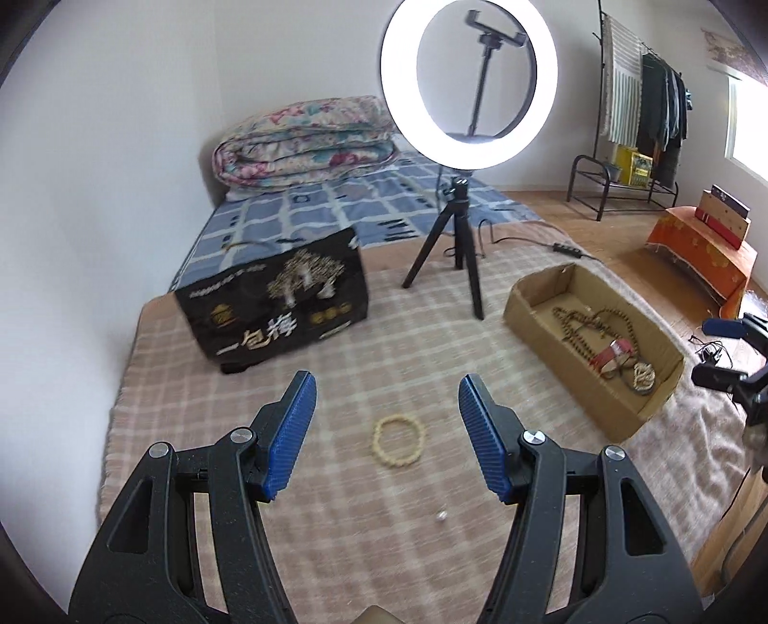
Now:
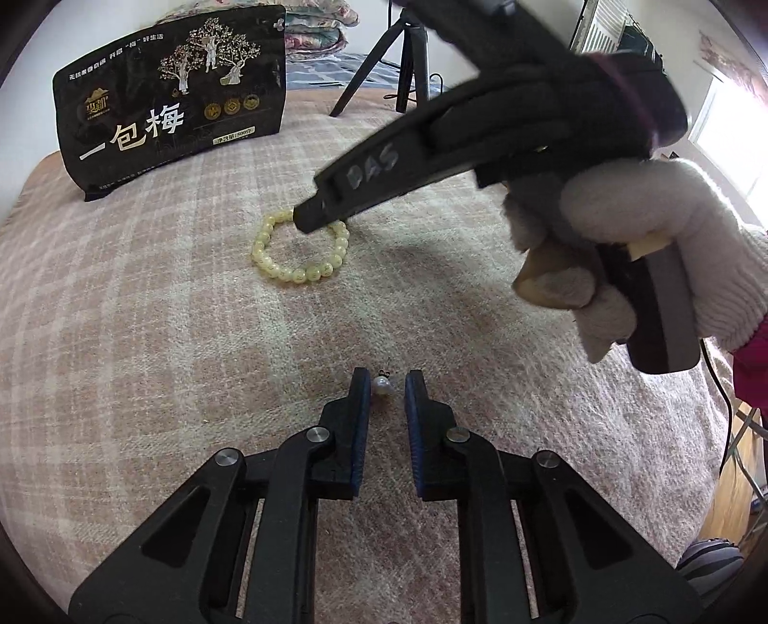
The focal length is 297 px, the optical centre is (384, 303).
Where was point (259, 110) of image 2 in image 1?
[351, 311]
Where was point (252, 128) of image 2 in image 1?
[348, 322]
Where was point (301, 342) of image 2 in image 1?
[403, 496]
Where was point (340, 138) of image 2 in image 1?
[414, 328]
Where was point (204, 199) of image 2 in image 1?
[330, 401]
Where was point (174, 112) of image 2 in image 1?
[287, 319]
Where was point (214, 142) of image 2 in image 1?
[321, 337]
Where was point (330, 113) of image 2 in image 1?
[402, 285]
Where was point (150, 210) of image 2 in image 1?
hidden
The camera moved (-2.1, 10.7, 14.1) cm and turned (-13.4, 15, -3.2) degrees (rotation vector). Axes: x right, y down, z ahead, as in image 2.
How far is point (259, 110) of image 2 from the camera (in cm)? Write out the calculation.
In image 1: (351, 311)
Lens distortion: too large to triangulate
Estimated depth ≈ 23.2 cm
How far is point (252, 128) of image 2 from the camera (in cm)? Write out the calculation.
In image 1: (348, 322)
Lens distortion: too large to triangulate
Estimated depth ≈ 24.5 cm
